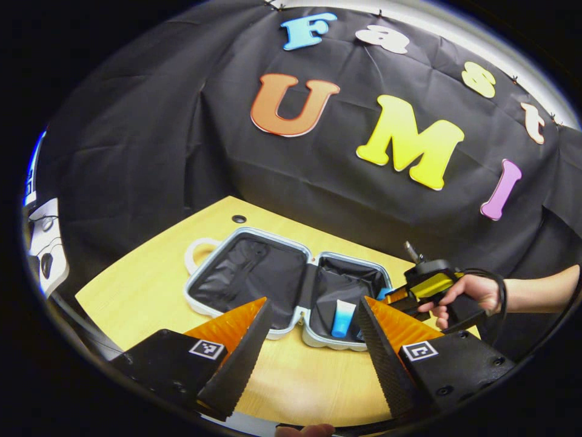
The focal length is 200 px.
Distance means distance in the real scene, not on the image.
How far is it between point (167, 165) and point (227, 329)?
0.83 metres

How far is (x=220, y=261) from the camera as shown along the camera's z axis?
0.41 m

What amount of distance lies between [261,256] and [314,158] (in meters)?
0.41

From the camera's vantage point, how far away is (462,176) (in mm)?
483

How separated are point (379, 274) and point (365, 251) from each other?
19.8 centimetres

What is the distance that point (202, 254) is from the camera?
0.47m

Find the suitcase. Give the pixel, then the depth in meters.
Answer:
(289, 285), 0.408 meters

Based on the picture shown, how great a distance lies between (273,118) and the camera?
2.041 feet

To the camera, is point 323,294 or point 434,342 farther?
point 323,294

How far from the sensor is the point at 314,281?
1.355 feet

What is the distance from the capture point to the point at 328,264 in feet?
1.74

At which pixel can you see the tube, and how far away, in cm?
(343, 317), 36.8 cm

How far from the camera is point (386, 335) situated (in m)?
0.08

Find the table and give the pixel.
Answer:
(134, 291)

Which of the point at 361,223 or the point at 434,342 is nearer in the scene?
the point at 434,342

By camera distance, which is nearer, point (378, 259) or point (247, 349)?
point (247, 349)

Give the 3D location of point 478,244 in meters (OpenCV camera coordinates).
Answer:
(0.810, 0.131, 0.547)

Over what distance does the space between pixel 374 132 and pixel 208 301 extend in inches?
27.40

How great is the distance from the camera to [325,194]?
68.1 centimetres

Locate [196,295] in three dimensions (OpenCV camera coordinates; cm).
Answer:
(-18.3, 15.7, 30.6)
